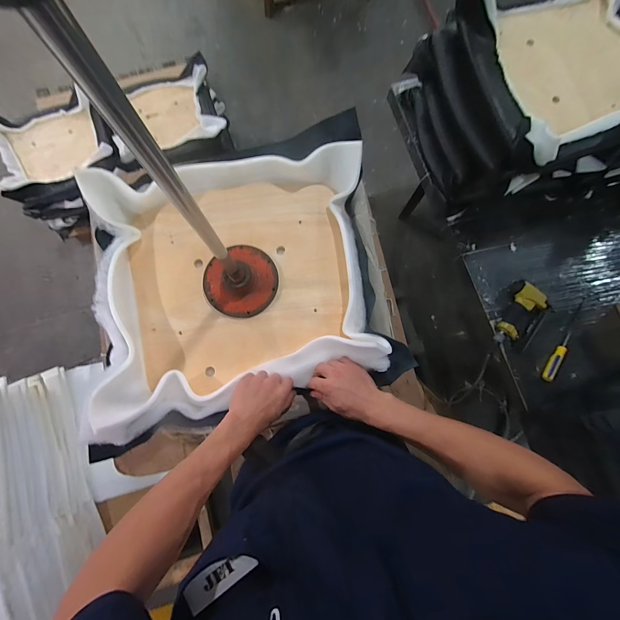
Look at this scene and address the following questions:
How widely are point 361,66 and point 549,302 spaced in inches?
75.85

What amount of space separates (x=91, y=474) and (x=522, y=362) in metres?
1.811

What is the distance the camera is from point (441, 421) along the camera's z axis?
1.429ft

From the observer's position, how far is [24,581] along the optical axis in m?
1.032

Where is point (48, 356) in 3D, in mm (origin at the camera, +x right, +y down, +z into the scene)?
(-1493, 263, 1725)

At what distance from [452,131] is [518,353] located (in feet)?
2.341

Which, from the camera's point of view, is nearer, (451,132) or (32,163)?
(451,132)

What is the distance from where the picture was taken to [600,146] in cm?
86.6

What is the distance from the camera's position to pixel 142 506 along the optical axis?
357 mm

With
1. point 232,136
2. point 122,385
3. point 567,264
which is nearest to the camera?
point 122,385

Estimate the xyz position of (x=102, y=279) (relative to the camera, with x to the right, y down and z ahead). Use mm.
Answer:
(-381, -56, 557)

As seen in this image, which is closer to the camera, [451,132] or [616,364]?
[451,132]

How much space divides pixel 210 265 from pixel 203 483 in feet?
1.268

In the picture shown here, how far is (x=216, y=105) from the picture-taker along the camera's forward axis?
1.707 meters

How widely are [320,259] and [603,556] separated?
55.0 centimetres

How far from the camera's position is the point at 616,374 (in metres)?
1.039

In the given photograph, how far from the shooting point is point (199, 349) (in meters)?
0.588

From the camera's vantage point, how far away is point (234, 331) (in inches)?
23.34

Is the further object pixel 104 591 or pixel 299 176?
pixel 299 176

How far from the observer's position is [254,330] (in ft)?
1.941

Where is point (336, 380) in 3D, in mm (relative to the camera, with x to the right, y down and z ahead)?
(43, 114, 488)

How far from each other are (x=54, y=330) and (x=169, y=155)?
1218 millimetres

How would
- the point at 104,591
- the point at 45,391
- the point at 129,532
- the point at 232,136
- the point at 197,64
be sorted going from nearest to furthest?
the point at 104,591, the point at 129,532, the point at 45,391, the point at 197,64, the point at 232,136
